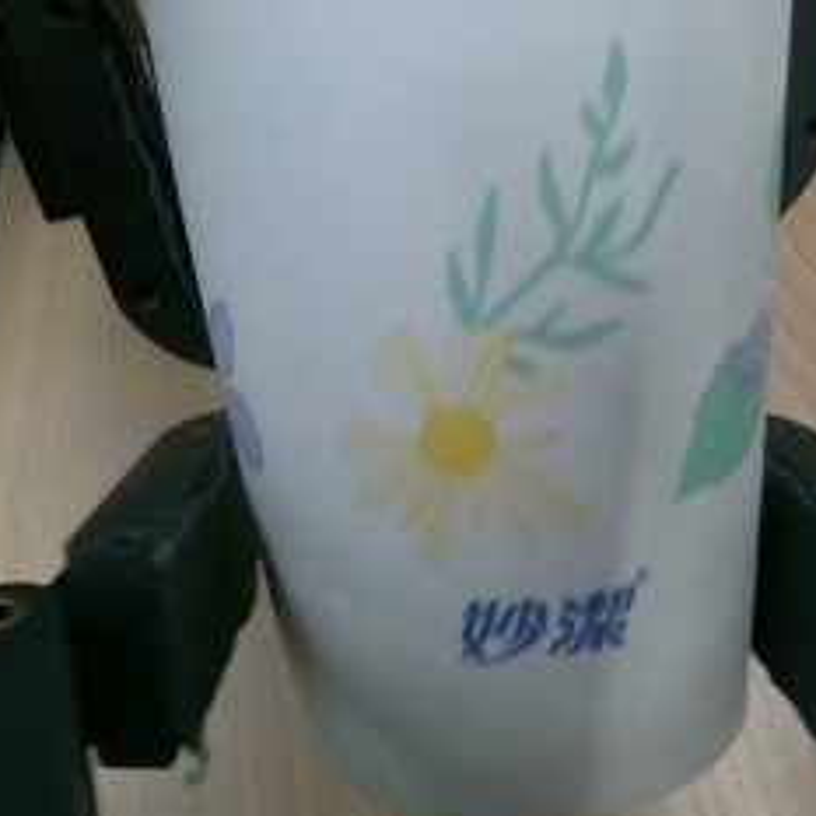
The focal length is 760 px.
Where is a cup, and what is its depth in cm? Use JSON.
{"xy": [478, 169], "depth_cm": 4.8}
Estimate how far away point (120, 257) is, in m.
0.077
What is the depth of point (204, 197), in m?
0.057
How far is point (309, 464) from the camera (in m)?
0.060
